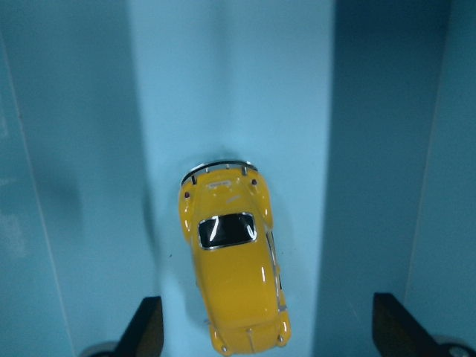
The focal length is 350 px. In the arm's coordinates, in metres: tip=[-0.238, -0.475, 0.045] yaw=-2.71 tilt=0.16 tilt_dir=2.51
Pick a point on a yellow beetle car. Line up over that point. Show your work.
Yellow beetle car: pixel (224, 198)
Going straight down, the gripper lands at: (262, 294)
Offset right in the image ≈ -0.017 m
Offset up in the image ≈ 0.045 m
Image right, in the arm's axes = (cos(yaw), sin(yaw)) = (cos(-2.71), sin(-2.71)) = (-0.908, -0.418)
Image up, in the arm's axes = (-sin(yaw), cos(yaw)) = (0.418, -0.908)
Move = offset right × image right + offset up × image up = -0.017 × (-0.908, -0.418) + 0.045 × (0.418, -0.908) = (0.034, -0.034) m
Target = tip + move = (-0.238, -0.475) + (0.034, -0.034) = (-0.204, -0.509) m
Distance to move = √(0.034² + (-0.034)²) = 0.048 m
Lined up before the move (within 0.02 m)? 0.048 ≥ 0.02, so no
